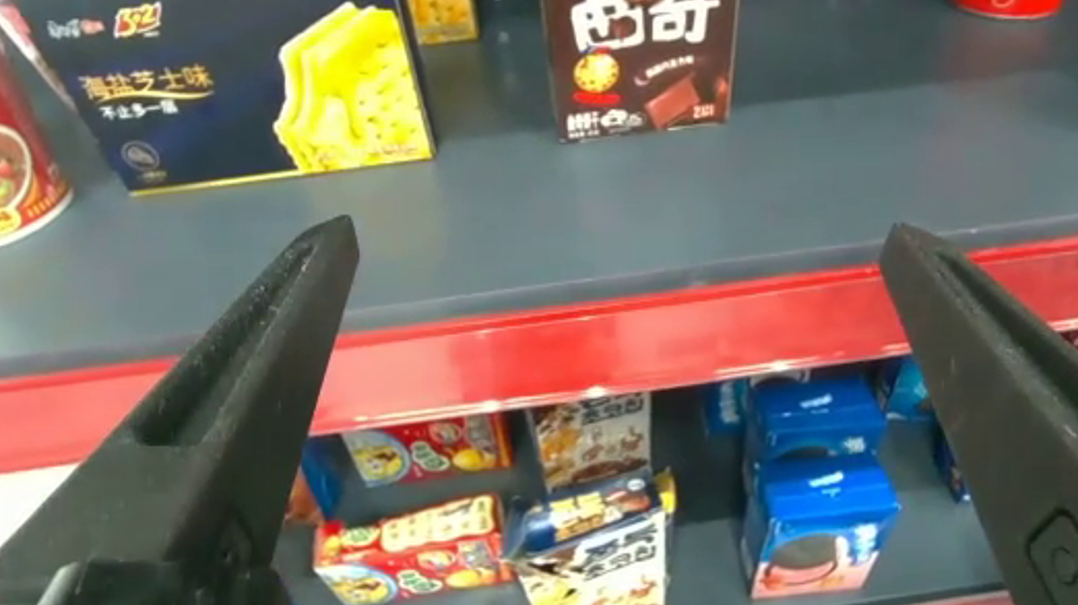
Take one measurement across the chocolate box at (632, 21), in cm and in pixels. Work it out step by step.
Actual size ≈ 9.0 cm
Edges: (546, 21), (734, 21)
Apparent size = 734 − 546 = 188 px
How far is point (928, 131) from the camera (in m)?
0.343
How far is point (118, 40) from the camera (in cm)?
29.3
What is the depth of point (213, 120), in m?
0.320
